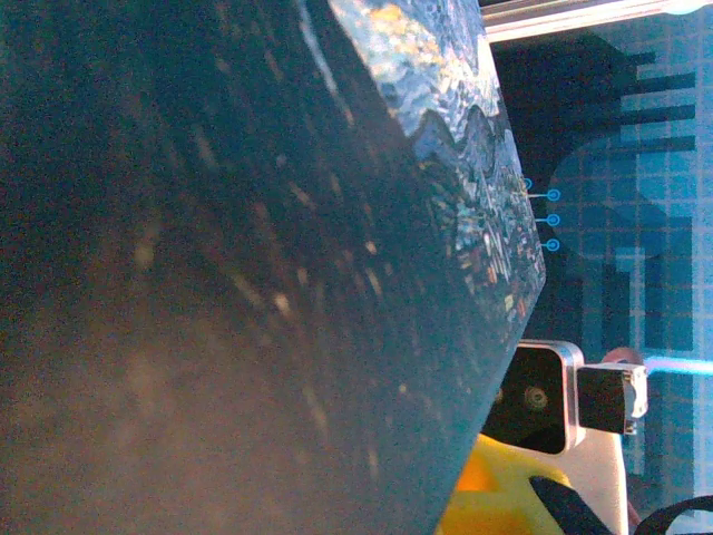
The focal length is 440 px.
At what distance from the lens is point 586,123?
622 millimetres

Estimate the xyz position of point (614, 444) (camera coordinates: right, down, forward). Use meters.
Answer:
(0.099, 0.068, 0.164)

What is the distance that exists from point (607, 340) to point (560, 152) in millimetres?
275

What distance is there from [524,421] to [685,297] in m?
0.525

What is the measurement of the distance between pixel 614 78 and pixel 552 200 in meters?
0.191

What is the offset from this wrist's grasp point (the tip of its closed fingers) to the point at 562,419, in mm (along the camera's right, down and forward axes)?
(77, 24, 70)

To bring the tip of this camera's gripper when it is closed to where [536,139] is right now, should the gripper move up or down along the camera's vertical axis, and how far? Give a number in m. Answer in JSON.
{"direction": "up", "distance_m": 0.225}

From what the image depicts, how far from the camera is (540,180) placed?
2.094 ft

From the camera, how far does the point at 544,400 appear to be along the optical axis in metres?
0.169

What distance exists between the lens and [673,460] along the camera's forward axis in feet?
1.781

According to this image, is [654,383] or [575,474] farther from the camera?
[654,383]

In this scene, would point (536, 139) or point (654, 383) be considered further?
point (536, 139)

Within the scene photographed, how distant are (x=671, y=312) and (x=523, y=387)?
0.516 m

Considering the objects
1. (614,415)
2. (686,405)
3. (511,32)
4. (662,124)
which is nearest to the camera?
(614,415)

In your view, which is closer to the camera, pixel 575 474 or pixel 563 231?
pixel 575 474

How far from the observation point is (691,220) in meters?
0.561

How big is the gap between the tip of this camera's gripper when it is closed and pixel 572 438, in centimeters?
11.1

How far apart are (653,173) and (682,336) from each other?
0.219 meters

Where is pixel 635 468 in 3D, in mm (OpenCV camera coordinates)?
(363, 262, 557)

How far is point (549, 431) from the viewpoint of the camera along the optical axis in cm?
16.6

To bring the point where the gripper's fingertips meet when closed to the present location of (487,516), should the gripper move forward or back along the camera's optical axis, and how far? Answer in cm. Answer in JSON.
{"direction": "back", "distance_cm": 3.8}

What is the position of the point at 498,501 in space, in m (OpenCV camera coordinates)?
(0.018, 0.030, 0.056)

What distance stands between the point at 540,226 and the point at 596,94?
8.11 inches

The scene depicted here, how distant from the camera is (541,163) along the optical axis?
2.099 feet

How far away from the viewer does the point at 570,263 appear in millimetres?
612

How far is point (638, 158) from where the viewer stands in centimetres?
59.1

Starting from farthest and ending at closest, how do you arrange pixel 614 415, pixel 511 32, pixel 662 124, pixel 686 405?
1. pixel 511 32
2. pixel 662 124
3. pixel 686 405
4. pixel 614 415
